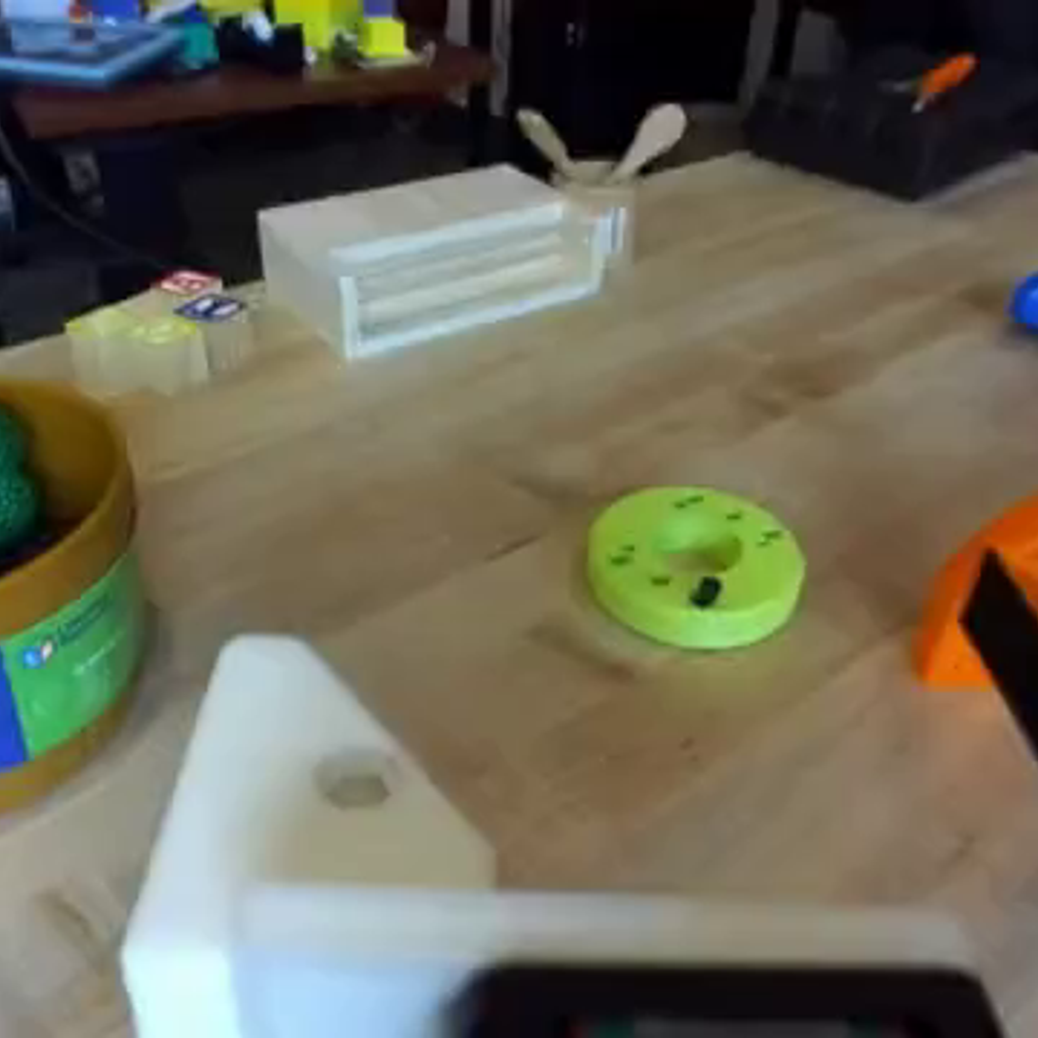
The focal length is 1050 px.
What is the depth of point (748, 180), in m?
0.88
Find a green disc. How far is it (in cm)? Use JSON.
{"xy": [690, 552], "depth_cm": 46.6}
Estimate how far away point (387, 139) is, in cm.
378.8
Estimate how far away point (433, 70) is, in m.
1.57
